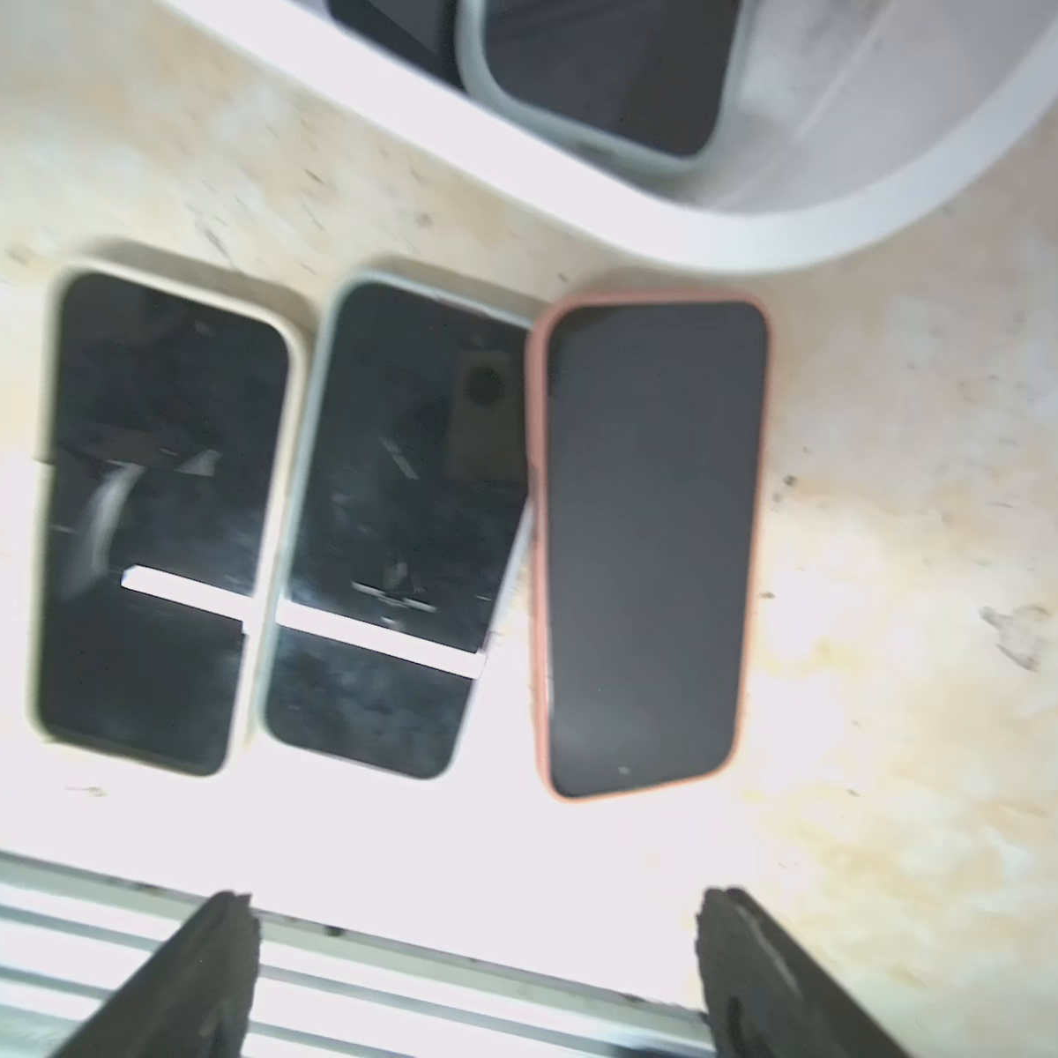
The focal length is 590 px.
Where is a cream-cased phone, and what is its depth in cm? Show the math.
Pixel: (167, 522)
Edge pixels: (108, 753), (188, 286)
Size in the image = √((188 - 108)² + (753 - 286)²) = 474 px
True size ≈ 15.1 cm
Distance from the camera = focal length · true size / size in the image = 590 · 15.1 / 474 = 18.8 cm
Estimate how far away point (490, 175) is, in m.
0.100
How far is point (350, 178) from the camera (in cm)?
17.1
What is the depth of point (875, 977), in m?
0.244
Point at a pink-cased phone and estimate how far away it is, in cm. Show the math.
Pixel: (651, 540)
Edge pixels: (647, 293), (647, 789)
Size in the image = 789 - 293 = 496 px
True size ≈ 15.5 cm
Distance from the camera = focal length · true size / size in the image = 590 · 15.5 / 496 = 18.4 cm
